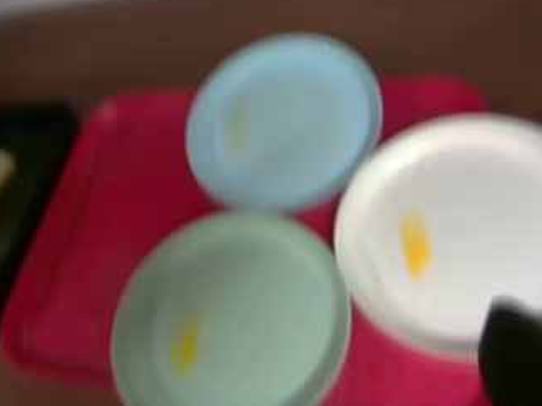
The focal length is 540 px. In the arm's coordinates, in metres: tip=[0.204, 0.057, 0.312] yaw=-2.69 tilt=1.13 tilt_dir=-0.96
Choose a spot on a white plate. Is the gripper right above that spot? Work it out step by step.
White plate: pixel (489, 186)
Spot straight below the gripper: below the image
Error right in the image ≈ 0.108 m
Error up in the image ≈ 0.189 m
Image right, in the arm's axes = (cos(yaw), sin(yaw)) = (cos(-2.69), sin(-2.69)) = (-0.900, -0.436)
Image up, in the arm's axes = (-sin(yaw), cos(yaw)) = (0.436, -0.900)
Move = error right × image right + error up × image up = 0.108 × (-0.900, -0.436) + 0.189 × (0.436, -0.900) = (-0.015, -0.217) m
Goal = tip + move = (0.204, 0.057) + (-0.015, -0.217) = (0.189, -0.160) m
Distance to move = √((-0.015)² + (-0.217)²) = 0.218 m
Lined up (within 0.02 m)? 0.218 ≥ 0.02, so no
